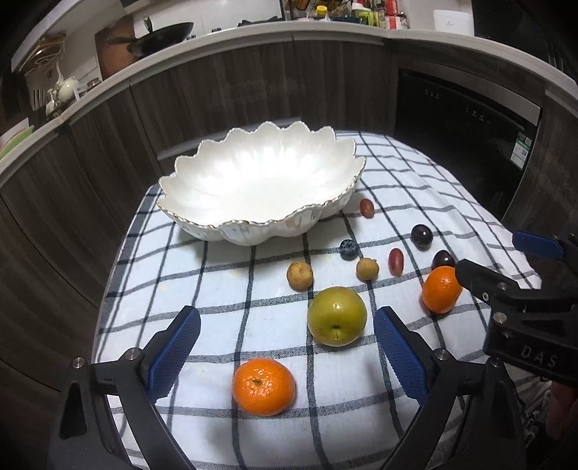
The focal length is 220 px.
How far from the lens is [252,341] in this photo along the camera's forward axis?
0.183 meters

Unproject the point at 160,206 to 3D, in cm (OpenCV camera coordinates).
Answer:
(-14.7, -4.7, 22.7)

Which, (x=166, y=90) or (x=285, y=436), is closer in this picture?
(x=285, y=436)

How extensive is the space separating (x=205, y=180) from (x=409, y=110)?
2.516 ft

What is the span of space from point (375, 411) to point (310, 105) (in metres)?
0.864

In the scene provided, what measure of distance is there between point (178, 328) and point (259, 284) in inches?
5.57

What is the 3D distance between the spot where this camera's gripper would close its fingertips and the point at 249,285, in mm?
103

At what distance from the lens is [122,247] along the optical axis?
27.7 cm

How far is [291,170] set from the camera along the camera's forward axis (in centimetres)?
35.8

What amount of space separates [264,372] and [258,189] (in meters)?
0.266

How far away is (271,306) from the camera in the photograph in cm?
20.7

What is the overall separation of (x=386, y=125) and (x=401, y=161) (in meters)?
0.597

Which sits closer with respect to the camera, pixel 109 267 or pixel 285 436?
pixel 285 436

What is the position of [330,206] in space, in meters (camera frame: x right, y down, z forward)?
(0.044, -0.040, 0.216)

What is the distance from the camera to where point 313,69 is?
589 mm

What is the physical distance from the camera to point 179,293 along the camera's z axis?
0.736ft

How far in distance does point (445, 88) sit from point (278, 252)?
69.5 cm

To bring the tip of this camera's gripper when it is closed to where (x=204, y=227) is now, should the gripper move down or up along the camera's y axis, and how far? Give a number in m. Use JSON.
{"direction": "up", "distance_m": 0.053}

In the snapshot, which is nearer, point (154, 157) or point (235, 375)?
point (235, 375)

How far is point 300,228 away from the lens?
0.218m

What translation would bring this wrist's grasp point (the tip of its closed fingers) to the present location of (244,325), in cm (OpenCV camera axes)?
(-3.9, 3.9, 6.4)

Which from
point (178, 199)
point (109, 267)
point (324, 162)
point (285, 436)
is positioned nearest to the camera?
point (285, 436)

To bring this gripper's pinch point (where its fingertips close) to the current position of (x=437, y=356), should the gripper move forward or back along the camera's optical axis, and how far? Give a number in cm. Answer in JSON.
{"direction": "back", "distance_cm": 6.9}

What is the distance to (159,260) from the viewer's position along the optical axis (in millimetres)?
259

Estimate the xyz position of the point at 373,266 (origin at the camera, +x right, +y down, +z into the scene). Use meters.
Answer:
(0.085, 0.019, 0.203)

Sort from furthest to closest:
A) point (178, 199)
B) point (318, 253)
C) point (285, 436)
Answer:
point (178, 199) > point (318, 253) > point (285, 436)

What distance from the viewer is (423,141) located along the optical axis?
61.6 cm
